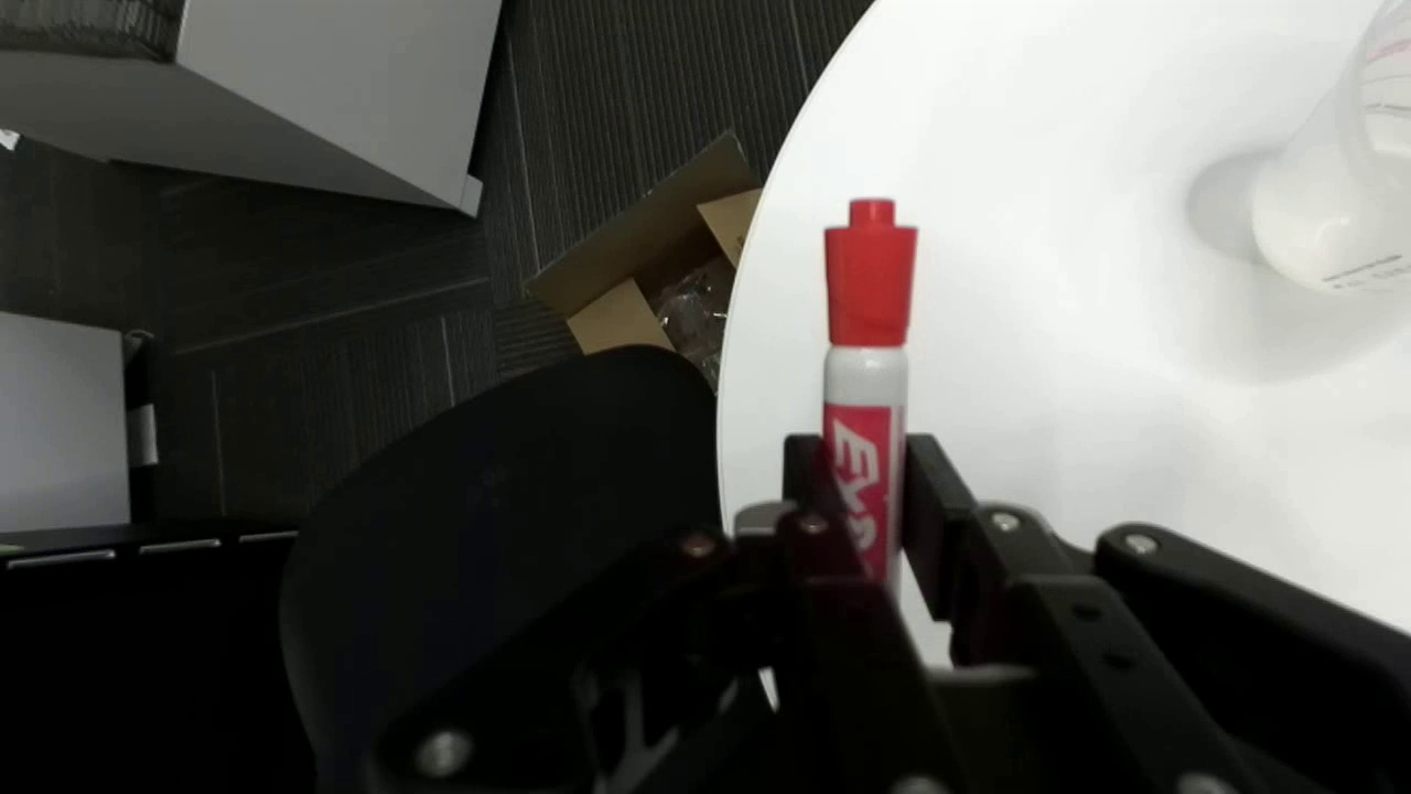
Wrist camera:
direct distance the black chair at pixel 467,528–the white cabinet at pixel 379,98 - 24 inches.
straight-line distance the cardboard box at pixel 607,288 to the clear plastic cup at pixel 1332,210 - 31 inches.
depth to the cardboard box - 39 inches.
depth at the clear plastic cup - 11 inches.
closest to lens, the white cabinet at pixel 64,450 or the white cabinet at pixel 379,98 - The white cabinet at pixel 379,98.
